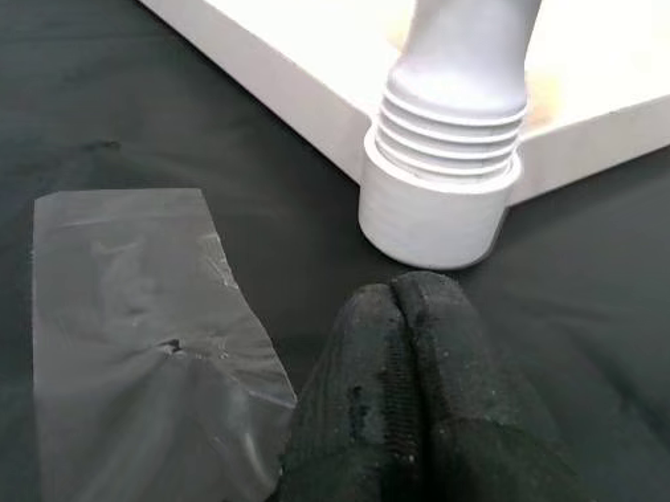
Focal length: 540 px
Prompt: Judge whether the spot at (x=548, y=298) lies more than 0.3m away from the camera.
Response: nope

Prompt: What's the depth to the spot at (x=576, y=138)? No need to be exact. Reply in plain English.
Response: 0.22m or so.

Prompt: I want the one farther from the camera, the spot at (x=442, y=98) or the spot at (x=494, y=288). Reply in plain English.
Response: That's the spot at (x=494, y=288).

